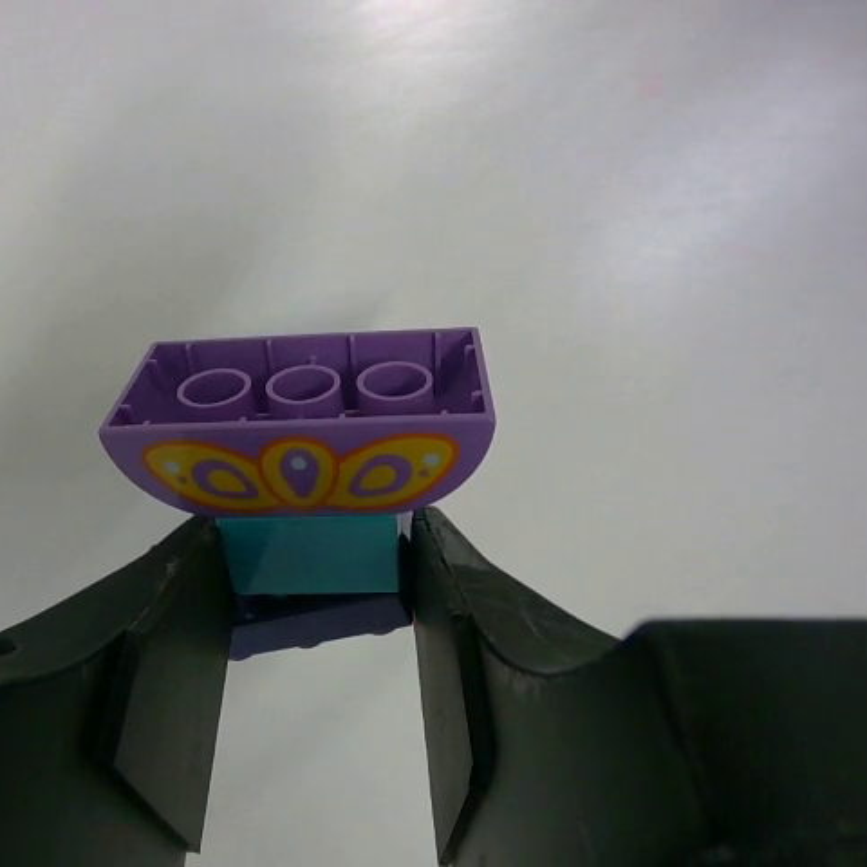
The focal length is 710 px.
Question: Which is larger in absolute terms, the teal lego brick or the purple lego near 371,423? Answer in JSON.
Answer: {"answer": "purple lego"}

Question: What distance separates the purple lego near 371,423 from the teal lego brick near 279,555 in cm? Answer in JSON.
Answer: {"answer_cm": 3.5}

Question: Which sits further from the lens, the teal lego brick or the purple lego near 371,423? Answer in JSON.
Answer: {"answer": "teal lego brick"}

